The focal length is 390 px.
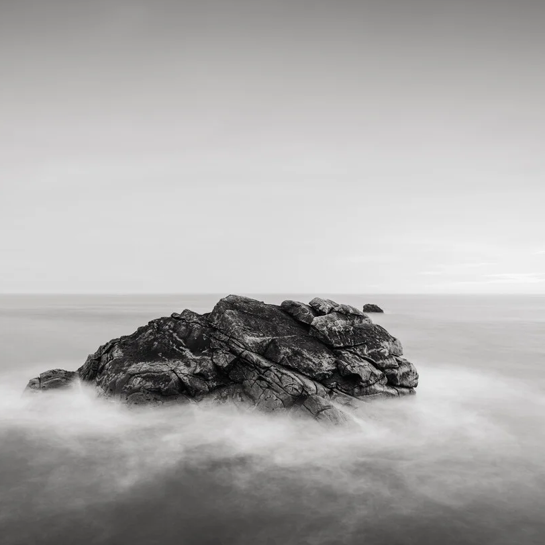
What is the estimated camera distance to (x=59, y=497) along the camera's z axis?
7.91 metres

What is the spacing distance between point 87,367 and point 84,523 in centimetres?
954

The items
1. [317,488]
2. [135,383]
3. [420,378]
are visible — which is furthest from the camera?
[420,378]

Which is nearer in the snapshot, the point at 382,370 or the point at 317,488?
the point at 317,488

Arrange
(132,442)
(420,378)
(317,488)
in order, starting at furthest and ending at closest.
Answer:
(420,378), (132,442), (317,488)

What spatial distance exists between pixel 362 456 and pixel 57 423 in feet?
31.6

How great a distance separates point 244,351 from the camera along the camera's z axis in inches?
546

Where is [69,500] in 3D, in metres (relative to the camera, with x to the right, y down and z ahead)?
(-4.37, 4.95, 7.80)

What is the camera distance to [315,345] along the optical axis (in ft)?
47.8

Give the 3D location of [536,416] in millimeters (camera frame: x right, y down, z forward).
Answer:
(9648, 5386, 14345)

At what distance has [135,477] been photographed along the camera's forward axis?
892cm

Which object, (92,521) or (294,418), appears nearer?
(92,521)

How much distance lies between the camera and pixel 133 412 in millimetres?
12665

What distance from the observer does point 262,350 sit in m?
14.0

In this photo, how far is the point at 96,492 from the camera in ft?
26.7

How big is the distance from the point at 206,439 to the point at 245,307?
20.7 ft

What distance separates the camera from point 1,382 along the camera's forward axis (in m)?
17.7

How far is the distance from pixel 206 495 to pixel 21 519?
12.0ft

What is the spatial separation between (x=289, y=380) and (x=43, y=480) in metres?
7.59

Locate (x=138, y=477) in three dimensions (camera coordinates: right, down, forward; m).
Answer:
(-3.25, 5.04, 8.92)

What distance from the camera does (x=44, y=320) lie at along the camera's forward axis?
53.8 meters

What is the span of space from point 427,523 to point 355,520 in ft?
4.52

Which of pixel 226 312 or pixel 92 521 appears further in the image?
pixel 226 312
